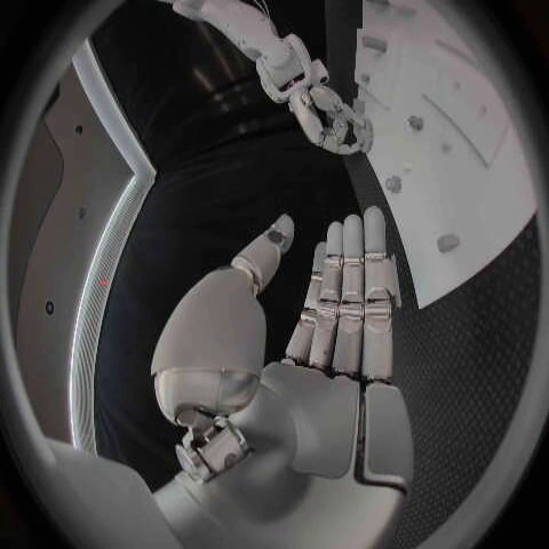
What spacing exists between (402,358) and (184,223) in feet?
3.824

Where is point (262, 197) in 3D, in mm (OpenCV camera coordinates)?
(-90, -372, 881)

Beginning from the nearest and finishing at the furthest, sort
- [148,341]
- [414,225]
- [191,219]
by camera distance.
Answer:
[414,225] < [148,341] < [191,219]

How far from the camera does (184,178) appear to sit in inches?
45.01

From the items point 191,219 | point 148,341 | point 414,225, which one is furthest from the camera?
point 191,219

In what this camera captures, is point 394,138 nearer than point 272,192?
Yes

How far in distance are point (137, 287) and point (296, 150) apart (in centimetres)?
135.1

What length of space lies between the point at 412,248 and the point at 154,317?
1037mm

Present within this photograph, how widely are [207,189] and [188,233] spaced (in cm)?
33.0

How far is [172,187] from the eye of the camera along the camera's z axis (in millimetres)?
1137

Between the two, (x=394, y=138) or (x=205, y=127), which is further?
(x=205, y=127)

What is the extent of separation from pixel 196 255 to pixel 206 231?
135 millimetres

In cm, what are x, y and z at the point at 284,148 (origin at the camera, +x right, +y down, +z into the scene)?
(4.9, -78.1, 104.9)

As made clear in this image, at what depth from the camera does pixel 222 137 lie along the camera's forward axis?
1.122 metres

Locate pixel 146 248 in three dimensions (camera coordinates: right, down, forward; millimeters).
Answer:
(-954, -158, 900)

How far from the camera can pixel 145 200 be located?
1.166 metres

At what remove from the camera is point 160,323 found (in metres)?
0.676

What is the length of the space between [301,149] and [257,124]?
1.362ft

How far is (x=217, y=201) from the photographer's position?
935mm

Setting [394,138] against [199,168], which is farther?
[199,168]

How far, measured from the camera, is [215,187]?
3.295 feet

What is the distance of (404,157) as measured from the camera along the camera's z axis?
15.0 cm

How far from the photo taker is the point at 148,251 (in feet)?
2.915
